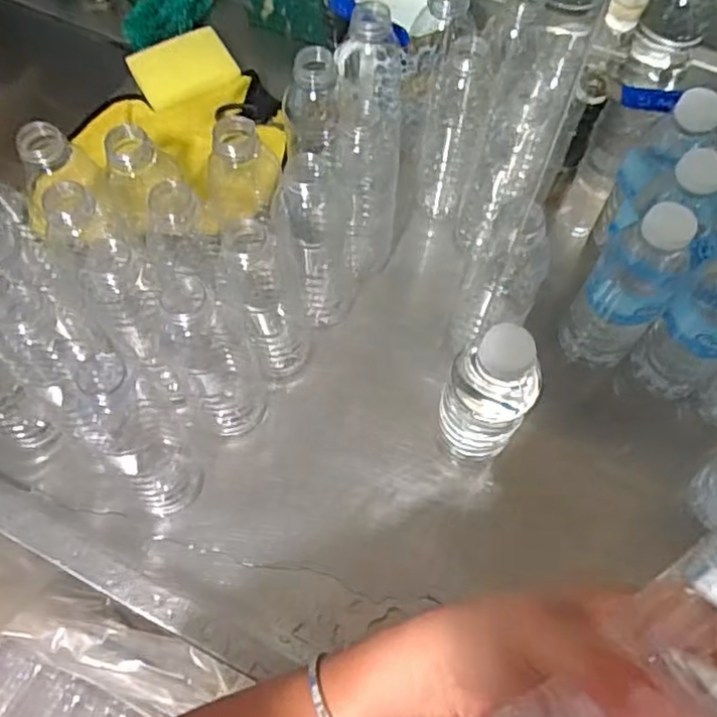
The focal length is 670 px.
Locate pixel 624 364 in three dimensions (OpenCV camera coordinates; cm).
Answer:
(22.8, 0.5, 57.4)

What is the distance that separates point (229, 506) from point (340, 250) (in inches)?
9.07

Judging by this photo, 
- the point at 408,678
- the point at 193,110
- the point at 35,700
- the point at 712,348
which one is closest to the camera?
the point at 408,678

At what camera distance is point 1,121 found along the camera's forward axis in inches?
45.14

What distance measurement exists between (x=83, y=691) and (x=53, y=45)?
0.983 metres

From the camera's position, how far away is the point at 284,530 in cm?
51.1

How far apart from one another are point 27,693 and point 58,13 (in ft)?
2.634

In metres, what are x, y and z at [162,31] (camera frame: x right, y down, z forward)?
(-0.211, -0.351, 0.722)

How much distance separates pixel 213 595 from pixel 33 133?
13.63 inches

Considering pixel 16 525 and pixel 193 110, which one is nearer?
pixel 16 525

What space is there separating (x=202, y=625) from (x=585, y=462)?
311 millimetres

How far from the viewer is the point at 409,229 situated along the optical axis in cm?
64.2

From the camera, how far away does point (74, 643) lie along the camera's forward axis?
71.0 centimetres

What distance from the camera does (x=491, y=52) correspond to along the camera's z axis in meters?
0.556

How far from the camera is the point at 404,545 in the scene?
506 millimetres

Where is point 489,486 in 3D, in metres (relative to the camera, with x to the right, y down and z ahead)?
(0.103, 0.100, 0.526)

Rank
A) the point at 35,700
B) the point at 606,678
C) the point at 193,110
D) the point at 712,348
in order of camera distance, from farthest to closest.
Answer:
the point at 35,700 > the point at 193,110 > the point at 712,348 > the point at 606,678

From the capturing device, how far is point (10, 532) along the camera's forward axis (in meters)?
0.508

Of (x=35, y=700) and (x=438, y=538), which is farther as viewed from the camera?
(x=35, y=700)

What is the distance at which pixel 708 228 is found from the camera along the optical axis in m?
0.476

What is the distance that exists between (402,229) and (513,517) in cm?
27.9

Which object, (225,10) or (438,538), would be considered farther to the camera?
(225,10)

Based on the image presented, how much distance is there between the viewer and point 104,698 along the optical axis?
2.606ft
